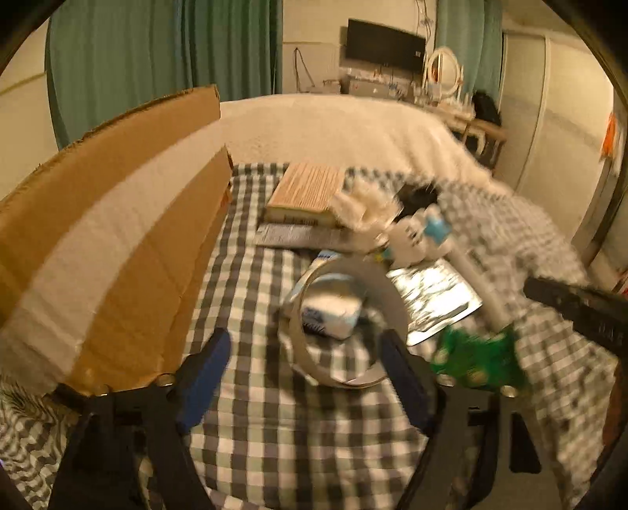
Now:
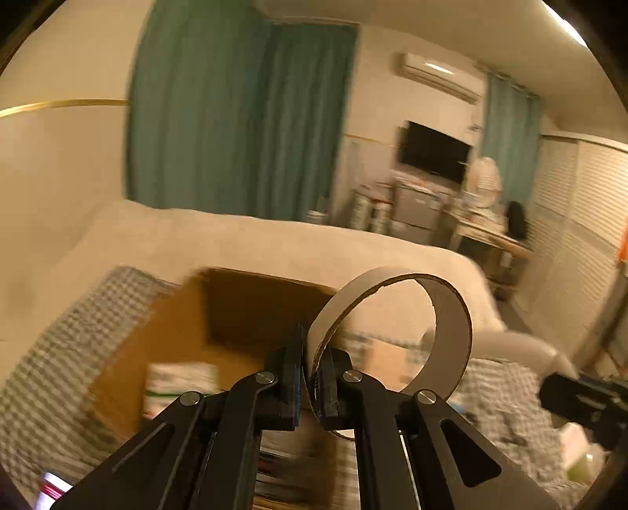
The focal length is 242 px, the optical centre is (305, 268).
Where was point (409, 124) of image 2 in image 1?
[355, 22]
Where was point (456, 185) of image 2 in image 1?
[414, 76]
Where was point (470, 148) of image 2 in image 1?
[426, 41]
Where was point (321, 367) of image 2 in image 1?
on the gripper
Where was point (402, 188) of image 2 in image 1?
[354, 81]
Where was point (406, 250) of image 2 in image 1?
[344, 99]
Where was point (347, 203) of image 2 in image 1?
hidden
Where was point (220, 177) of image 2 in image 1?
hidden
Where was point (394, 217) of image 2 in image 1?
hidden
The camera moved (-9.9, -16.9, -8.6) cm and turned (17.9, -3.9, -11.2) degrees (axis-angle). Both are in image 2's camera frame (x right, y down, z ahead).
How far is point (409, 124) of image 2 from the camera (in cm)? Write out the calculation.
Same point in image 1: (355, 22)
Lens distortion: too large to triangulate
Depth by eye ≈ 177.1 cm
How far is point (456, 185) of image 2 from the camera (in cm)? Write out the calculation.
Same point in image 1: (414, 76)
Lens distortion: too large to triangulate
Depth by eye ≈ 193.8 cm
